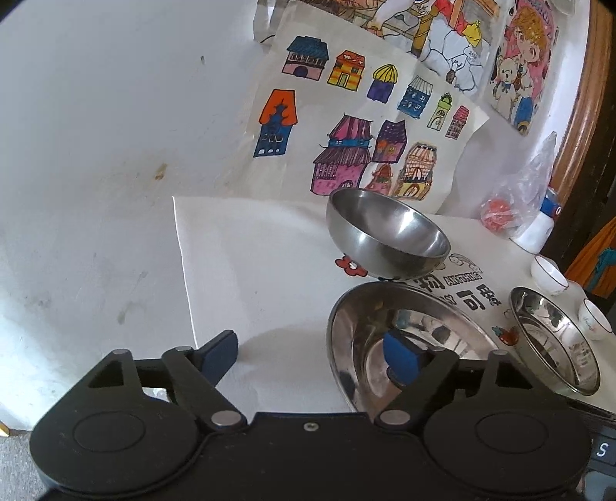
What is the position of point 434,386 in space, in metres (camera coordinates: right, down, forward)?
(0.035, 0.034, 0.071)

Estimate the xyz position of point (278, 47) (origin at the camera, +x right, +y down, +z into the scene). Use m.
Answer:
(-0.033, -0.221, 0.229)

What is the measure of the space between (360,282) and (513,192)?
0.480 meters

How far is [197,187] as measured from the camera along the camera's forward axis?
0.965 feet

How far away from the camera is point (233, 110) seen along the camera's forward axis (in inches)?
10.18

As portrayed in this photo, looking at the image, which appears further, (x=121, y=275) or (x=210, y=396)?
(x=121, y=275)

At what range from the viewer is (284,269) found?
242 mm

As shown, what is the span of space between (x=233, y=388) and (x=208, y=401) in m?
0.089

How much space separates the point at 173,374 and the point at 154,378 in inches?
0.49

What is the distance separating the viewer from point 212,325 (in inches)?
6.95

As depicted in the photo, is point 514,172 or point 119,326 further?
point 514,172

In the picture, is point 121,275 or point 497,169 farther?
point 497,169

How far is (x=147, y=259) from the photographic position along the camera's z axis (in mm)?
316

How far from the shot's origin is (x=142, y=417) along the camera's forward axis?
5.3 cm

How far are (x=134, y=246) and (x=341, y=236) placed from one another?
243 millimetres

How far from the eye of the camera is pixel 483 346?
180 millimetres

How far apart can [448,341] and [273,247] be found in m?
0.172

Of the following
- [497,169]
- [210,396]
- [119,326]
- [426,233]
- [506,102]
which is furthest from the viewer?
[497,169]

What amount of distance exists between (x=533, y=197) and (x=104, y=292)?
0.770 m

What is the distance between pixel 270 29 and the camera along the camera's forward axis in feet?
0.698

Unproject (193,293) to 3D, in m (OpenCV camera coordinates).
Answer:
(-0.083, 0.020, 0.194)

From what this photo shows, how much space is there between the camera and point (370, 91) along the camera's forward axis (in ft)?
0.992

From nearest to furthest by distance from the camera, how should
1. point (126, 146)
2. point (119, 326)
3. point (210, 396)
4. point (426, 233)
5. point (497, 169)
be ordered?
point (210, 396)
point (126, 146)
point (426, 233)
point (119, 326)
point (497, 169)
